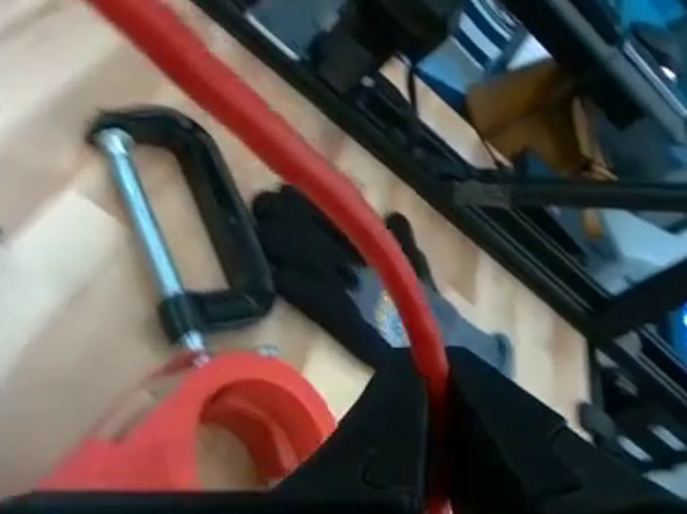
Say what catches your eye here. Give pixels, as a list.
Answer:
- red cord [430, 344]

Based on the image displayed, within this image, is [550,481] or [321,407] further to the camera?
[321,407]

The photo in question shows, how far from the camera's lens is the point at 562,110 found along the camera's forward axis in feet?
4.076

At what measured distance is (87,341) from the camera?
28.9cm

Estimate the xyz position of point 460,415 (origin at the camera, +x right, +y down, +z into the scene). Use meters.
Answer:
(0.016, 0.021, 0.080)

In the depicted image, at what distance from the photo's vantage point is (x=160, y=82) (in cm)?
41.3

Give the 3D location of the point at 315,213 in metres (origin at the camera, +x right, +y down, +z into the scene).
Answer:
(-0.018, -0.029, 0.408)

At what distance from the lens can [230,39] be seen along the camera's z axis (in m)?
0.487

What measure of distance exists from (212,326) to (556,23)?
675mm

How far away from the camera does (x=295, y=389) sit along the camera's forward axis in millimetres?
278

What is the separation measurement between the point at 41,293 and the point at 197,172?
12.6 centimetres

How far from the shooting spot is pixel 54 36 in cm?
37.7

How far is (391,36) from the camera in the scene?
463mm

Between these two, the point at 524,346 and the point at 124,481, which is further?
the point at 524,346

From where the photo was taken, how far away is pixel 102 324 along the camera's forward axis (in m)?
0.298

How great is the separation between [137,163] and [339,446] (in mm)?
331

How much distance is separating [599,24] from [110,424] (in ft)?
2.573
